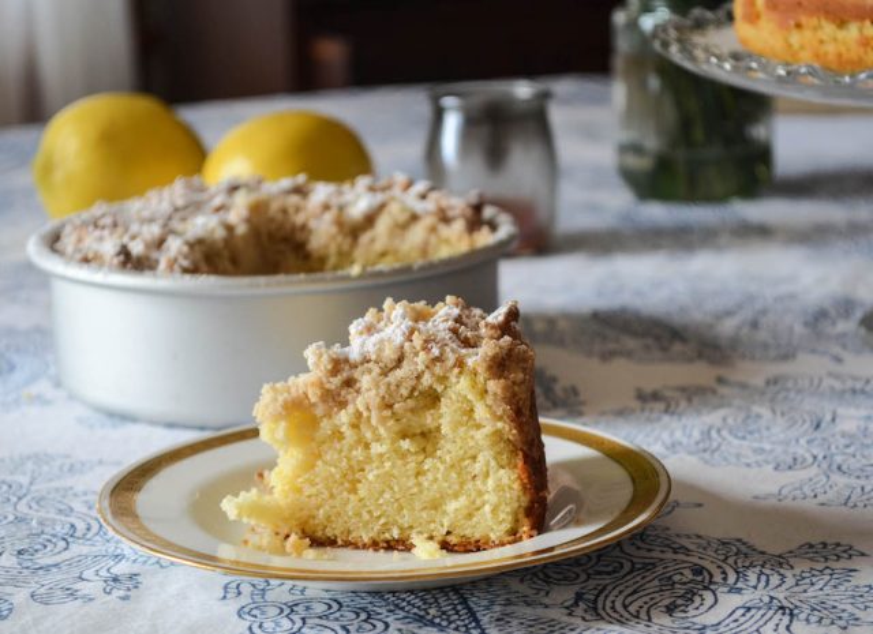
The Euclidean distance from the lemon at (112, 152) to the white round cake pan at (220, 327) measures 11.2 in.
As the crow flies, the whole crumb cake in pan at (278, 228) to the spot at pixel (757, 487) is 10.4 in.
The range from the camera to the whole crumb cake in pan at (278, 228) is 36.7 in.
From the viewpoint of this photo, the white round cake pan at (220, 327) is 33.4 in away.
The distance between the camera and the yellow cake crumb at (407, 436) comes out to 28.6 in.
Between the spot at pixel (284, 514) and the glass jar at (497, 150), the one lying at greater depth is the glass jar at (497, 150).
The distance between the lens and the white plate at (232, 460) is 30.6 in.
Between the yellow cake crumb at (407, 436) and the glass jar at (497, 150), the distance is 16.7 in.
